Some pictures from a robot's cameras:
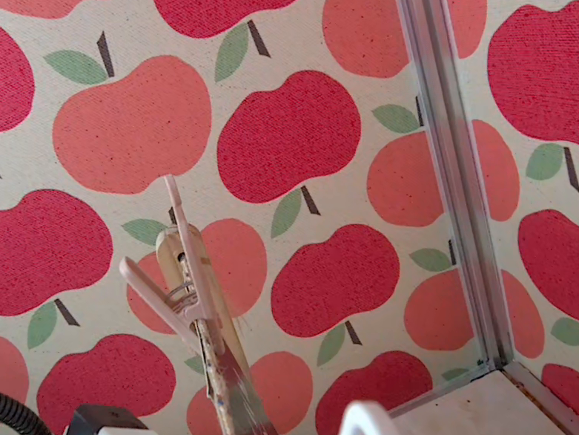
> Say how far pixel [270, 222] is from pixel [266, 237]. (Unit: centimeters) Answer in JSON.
{"value_cm": 2.1}
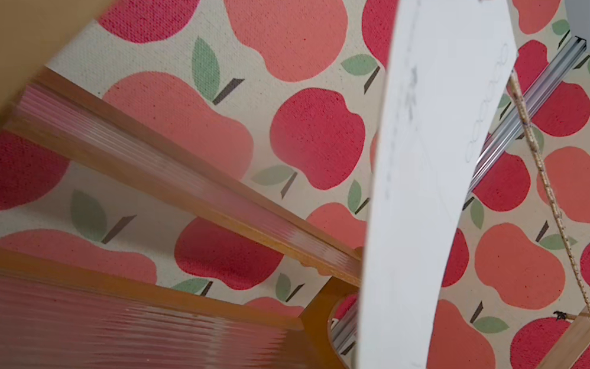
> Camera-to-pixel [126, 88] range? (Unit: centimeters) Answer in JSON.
{"value_cm": 45.9}
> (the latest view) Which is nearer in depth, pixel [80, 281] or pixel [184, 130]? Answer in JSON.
{"value": "pixel [80, 281]"}
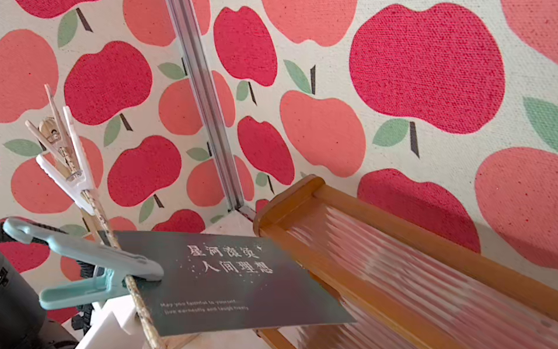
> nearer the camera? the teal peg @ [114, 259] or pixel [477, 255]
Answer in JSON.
{"value": "teal peg @ [114, 259]"}
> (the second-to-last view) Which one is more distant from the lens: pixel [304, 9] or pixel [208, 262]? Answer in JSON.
{"value": "pixel [208, 262]"}
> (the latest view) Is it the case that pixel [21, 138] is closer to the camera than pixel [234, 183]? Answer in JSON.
{"value": true}
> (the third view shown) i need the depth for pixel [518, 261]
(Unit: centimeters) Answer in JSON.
{"value_cm": 51.0}
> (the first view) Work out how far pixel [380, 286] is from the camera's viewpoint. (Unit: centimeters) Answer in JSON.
{"value_cm": 73.0}
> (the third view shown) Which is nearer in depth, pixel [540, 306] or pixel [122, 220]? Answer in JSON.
{"value": "pixel [540, 306]"}
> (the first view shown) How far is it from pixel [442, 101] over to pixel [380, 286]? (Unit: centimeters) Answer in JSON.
{"value_cm": 24.6}
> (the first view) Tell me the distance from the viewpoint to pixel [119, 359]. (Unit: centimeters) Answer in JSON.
{"value_cm": 65.1}
